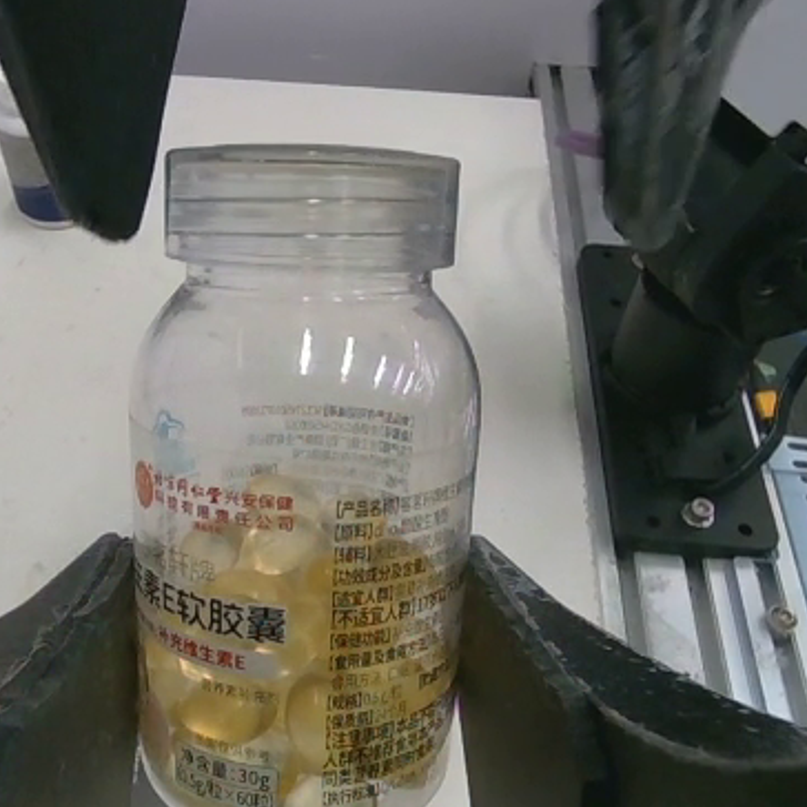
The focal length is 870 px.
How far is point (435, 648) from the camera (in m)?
0.121
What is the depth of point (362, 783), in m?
0.119
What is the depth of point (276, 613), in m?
0.111
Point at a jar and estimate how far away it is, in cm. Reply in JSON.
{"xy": [307, 404], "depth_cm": 10.6}
